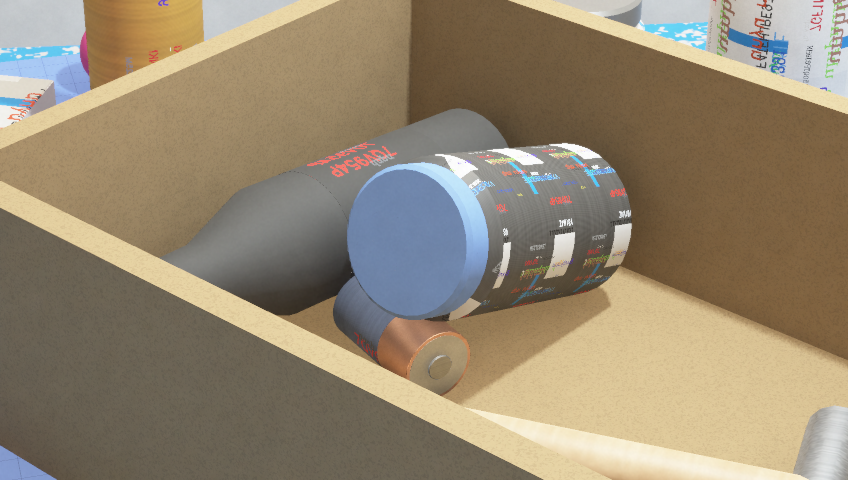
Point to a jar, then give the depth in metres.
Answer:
(487, 230), 0.806 metres

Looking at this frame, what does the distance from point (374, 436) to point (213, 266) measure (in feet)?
0.638

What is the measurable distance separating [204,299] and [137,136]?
17.6 centimetres

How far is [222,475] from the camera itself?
0.722 metres

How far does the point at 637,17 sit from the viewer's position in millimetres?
978

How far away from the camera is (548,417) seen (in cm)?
83.8

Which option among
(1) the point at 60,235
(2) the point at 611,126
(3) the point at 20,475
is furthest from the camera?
(2) the point at 611,126

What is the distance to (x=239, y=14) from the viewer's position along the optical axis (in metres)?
1.470

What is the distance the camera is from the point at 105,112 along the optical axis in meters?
0.832

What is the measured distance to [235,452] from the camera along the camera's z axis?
2.331ft

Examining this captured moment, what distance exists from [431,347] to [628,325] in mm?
113

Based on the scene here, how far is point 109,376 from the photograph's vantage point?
0.746 meters

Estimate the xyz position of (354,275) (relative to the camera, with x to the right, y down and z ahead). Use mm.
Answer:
(-31, 16, 875)

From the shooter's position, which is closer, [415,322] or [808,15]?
[415,322]

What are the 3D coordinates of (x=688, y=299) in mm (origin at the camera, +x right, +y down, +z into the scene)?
(124, 28, 922)

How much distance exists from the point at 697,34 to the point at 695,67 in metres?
0.326

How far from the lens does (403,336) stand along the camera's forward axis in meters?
0.838

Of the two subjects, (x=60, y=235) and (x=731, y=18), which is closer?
(x=60, y=235)
